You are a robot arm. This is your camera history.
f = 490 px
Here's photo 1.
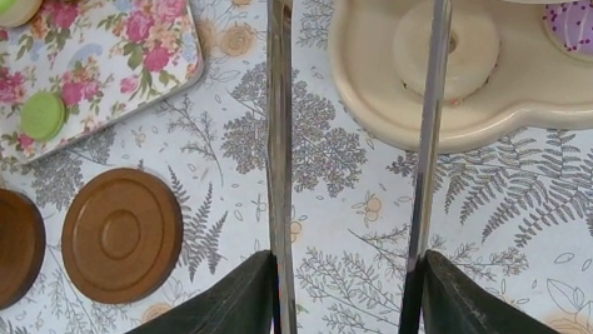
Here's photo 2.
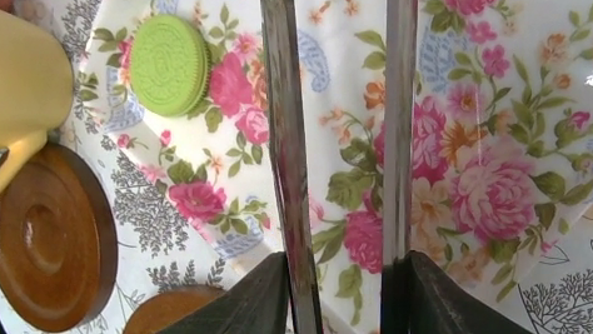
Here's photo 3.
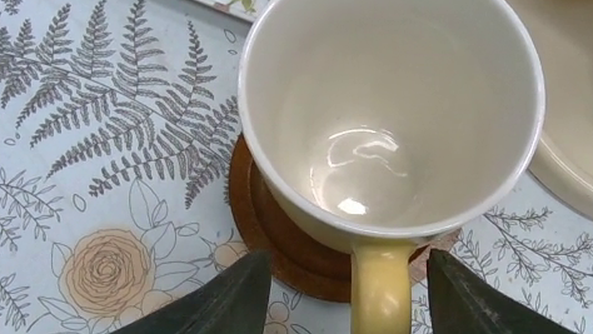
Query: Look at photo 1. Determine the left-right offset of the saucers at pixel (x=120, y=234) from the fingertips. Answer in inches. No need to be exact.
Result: The TCP must translate sideways to align with the saucers at pixel (x=120, y=234), by 7 inches to the left.
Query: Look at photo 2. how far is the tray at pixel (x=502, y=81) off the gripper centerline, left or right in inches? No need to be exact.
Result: To line the gripper up with the tray at pixel (x=502, y=81), it needs to move 2 inches to the right.
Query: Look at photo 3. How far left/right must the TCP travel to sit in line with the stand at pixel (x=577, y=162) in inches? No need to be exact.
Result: Measured sideways from the fingers, the position of the stand at pixel (x=577, y=162) is 4 inches to the right.
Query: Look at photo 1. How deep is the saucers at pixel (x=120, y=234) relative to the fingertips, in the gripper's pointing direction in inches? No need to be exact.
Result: The approach depth from the fingertips to the saucers at pixel (x=120, y=234) is about 6 inches.
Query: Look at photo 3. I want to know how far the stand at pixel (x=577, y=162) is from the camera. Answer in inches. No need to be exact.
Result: The camera is separated from the stand at pixel (x=577, y=162) by 9 inches.
